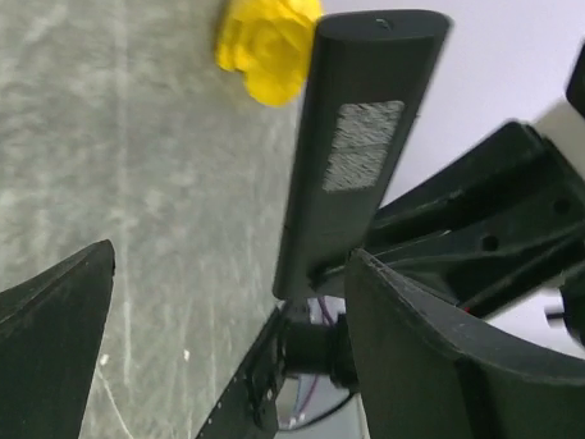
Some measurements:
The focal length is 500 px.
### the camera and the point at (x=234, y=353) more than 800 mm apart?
no

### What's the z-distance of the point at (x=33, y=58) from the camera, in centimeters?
27.6 cm

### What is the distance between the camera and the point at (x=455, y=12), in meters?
0.683 m

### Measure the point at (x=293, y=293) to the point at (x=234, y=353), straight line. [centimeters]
29.7 cm

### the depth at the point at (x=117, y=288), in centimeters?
34.3 cm

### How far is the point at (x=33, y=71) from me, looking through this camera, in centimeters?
27.6 cm

